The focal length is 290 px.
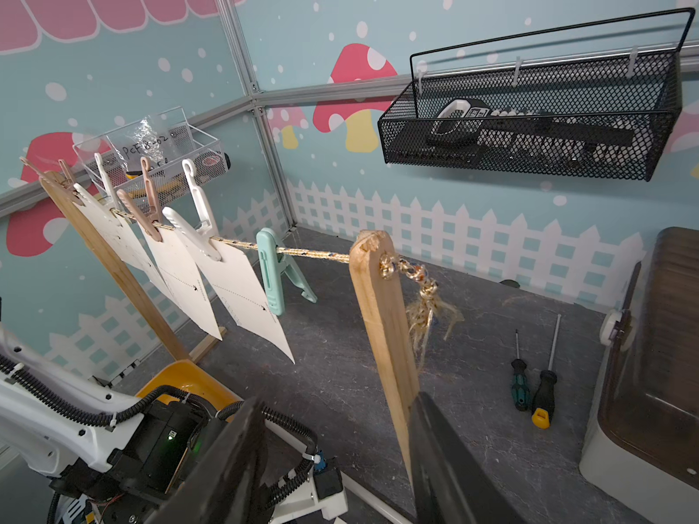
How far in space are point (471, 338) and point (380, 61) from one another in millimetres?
590

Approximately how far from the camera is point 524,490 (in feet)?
1.45

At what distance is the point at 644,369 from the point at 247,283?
1.392 ft

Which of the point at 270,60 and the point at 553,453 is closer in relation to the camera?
the point at 553,453

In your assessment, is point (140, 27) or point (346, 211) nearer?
point (140, 27)

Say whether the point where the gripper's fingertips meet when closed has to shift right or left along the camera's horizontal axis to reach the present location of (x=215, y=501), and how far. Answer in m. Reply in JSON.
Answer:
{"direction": "left", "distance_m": 0.024}

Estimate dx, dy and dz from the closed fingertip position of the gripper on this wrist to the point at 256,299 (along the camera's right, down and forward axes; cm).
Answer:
(-8.1, -1.6, 16.7)

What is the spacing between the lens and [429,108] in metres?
0.60

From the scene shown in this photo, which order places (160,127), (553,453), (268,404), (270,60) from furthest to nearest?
(270,60), (160,127), (268,404), (553,453)

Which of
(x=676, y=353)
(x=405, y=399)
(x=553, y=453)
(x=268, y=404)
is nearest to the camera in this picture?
(x=405, y=399)

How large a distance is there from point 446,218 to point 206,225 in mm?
654

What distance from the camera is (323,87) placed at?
0.71 meters

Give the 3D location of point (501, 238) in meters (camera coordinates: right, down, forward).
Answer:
(0.360, -0.054, 0.720)

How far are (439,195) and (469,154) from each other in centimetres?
27.3

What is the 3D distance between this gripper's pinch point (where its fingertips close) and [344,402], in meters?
0.52

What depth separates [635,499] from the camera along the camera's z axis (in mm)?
403

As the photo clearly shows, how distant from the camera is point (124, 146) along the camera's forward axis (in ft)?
1.97

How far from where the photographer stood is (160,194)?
1.986 feet

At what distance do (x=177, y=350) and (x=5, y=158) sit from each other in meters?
0.47

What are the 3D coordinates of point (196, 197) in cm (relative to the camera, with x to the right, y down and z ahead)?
(-12.2, -4.8, 22.4)

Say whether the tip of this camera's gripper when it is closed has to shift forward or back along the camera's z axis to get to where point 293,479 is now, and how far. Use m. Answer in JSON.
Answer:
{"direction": "forward", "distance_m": 0.254}

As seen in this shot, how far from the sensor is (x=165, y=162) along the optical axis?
645mm

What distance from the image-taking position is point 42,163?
54.3 cm

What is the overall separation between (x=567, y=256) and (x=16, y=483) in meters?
1.19

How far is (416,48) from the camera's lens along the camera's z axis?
1.932 feet

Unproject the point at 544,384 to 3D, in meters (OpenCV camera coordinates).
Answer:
(0.331, 0.195, 0.526)
